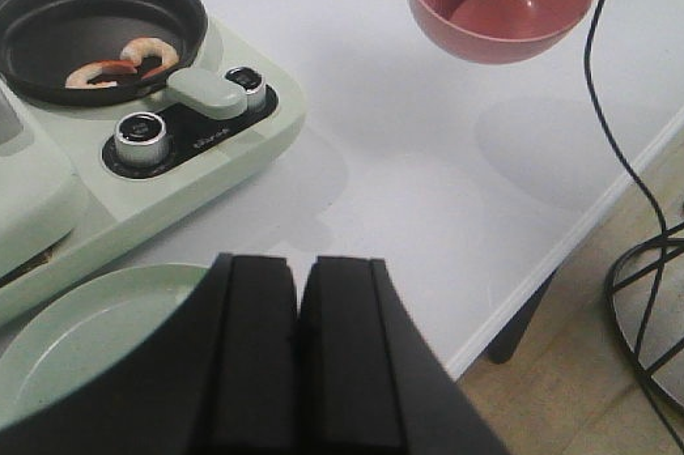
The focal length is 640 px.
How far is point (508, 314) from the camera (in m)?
0.43
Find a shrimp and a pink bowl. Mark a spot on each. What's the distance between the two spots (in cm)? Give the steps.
Shrimp: at (141, 47), depth ≈ 49.3 cm
Pink bowl: at (488, 8), depth ≈ 51.4 cm
Difference in the image plane ≈ 27.4 cm
Depth difference = 51.4 − 49.3 = 2.1 cm
Total distance = √(difference in the image plane² + depth difference²) = √(27.4² + 2.1²) = 27.5 cm
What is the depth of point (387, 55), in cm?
61.8
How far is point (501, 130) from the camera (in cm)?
55.9
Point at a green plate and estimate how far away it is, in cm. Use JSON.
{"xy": [93, 326], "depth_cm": 39.0}
